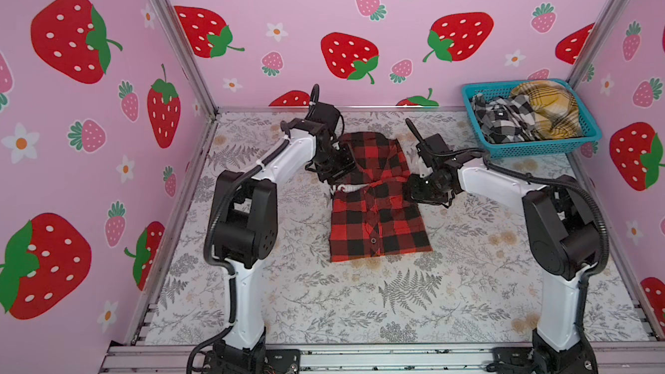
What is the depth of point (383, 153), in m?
1.08
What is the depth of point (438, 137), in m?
0.81
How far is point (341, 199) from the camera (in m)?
0.95
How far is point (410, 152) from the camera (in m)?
1.12
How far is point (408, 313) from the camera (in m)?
0.83
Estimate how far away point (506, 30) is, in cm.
105.9
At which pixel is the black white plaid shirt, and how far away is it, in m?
(511, 119), 1.075 m
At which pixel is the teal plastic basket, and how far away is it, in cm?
(515, 117), 108.2 cm
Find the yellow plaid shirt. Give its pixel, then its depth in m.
(556, 113), 1.085 m
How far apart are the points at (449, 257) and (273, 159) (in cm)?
53.3
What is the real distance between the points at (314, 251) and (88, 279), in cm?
46.5
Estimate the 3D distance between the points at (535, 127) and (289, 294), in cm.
83.9
